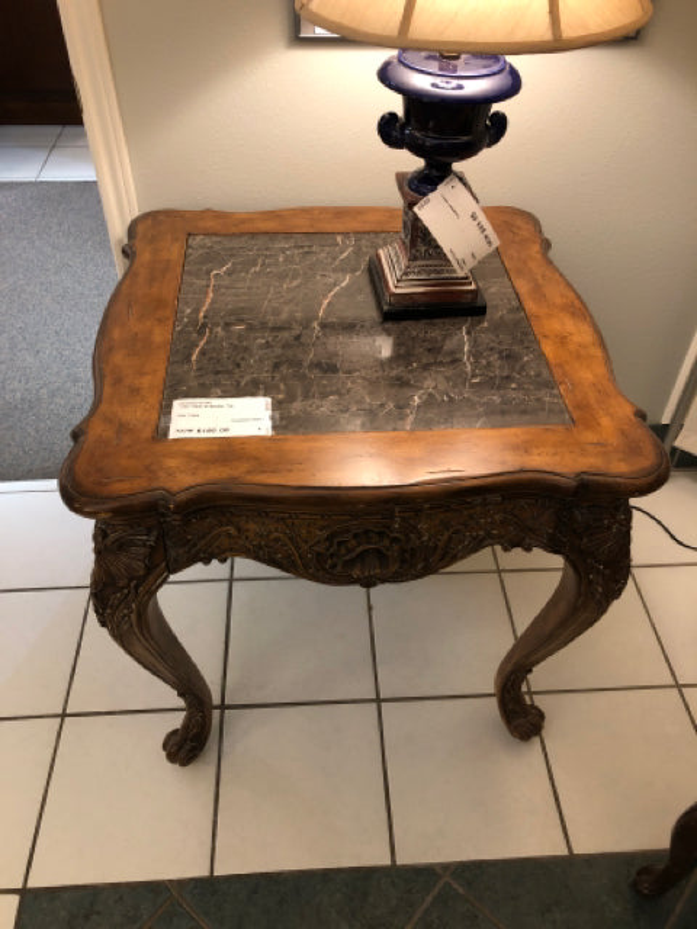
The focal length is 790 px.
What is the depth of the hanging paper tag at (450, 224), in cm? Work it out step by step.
Endpoints: (434, 190), (483, 259)
Real size ≈ 12.6 cm
Size in the image = sqrt((483 - 434)^2 + (259 - 190)^2) = 85 px
Distance = focal length * real size / size in the image = 790 * 12.6 / 85 = 117.1 cm
